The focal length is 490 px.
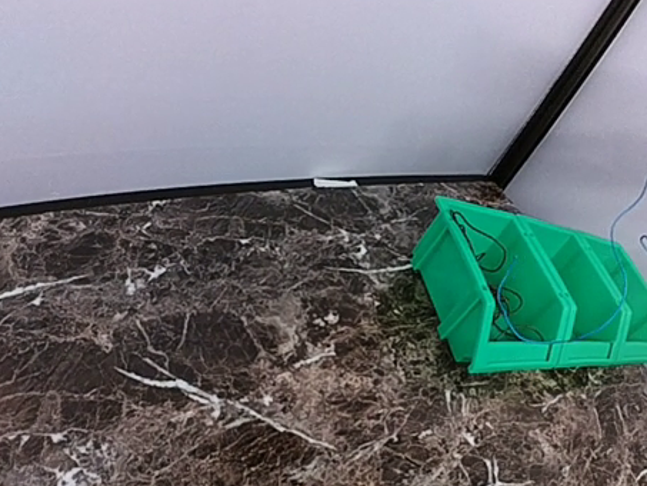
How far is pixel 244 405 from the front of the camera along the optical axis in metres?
0.341

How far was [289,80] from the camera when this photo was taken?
47.8 cm

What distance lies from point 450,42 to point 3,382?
566 millimetres

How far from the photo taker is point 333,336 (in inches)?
16.52

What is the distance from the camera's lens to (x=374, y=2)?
1.479 ft

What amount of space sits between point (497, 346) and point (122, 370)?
32.2cm

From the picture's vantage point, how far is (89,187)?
44.2 cm

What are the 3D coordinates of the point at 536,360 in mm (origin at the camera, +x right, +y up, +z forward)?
(212, -115, 447)

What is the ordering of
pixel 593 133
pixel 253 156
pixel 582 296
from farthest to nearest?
pixel 593 133 → pixel 582 296 → pixel 253 156

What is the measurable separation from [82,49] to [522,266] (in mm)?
486

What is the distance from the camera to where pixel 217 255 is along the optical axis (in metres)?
0.436

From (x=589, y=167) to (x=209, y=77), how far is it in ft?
2.003

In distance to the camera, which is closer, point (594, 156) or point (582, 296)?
point (582, 296)

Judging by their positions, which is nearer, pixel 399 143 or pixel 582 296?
pixel 582 296

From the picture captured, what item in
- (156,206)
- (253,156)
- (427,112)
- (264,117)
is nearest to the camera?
(156,206)

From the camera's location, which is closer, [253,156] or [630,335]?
[253,156]

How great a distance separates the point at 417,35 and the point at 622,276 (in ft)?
1.456

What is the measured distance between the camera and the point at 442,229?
493 millimetres

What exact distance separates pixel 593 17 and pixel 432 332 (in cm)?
56.2

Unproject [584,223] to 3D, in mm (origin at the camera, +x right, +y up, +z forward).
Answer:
(431, 37, 732)

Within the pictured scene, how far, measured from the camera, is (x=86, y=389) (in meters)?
0.301

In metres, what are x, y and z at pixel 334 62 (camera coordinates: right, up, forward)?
(0.011, 0.188, 0.487)

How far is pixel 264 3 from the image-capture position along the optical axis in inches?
15.55
